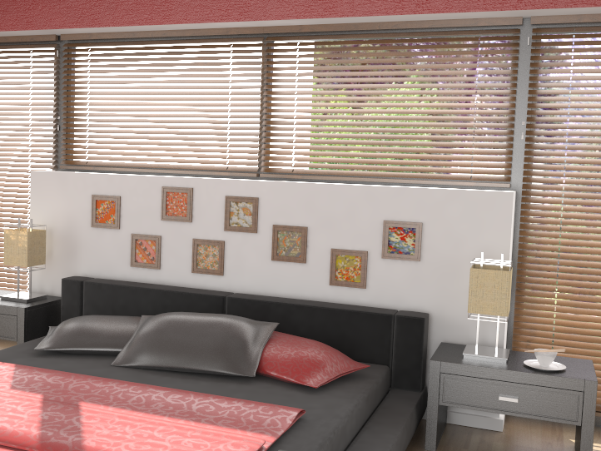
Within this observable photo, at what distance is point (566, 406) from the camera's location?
129 inches

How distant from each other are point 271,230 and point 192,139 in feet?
2.82

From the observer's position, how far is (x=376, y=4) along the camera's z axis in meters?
3.95

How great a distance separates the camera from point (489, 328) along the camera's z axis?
3.78 metres

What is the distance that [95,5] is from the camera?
177 inches

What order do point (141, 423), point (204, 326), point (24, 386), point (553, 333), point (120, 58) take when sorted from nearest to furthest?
point (141, 423) → point (24, 386) → point (204, 326) → point (553, 333) → point (120, 58)

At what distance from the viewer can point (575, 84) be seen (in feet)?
12.6

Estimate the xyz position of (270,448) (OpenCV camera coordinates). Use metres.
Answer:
(-0.11, 0.77, 2.54)

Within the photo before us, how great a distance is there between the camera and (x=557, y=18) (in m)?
3.84

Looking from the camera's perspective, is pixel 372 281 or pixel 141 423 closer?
pixel 141 423

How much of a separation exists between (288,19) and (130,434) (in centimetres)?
253

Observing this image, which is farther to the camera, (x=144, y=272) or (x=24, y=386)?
(x=144, y=272)

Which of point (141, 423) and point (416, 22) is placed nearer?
point (141, 423)

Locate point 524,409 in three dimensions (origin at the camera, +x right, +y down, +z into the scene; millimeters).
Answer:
(980, 811, 3324)

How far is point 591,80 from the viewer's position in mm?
3814

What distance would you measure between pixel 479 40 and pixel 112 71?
226cm

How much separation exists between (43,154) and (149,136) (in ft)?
2.70

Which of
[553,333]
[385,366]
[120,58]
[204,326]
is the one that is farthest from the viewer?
[120,58]

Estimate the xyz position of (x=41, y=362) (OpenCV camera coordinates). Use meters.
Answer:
(-1.23, 0.65, 3.44)

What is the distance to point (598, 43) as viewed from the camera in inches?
150

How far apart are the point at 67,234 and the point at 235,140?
3.97ft

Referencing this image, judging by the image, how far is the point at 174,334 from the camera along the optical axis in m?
3.47

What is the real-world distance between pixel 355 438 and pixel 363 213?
4.17ft
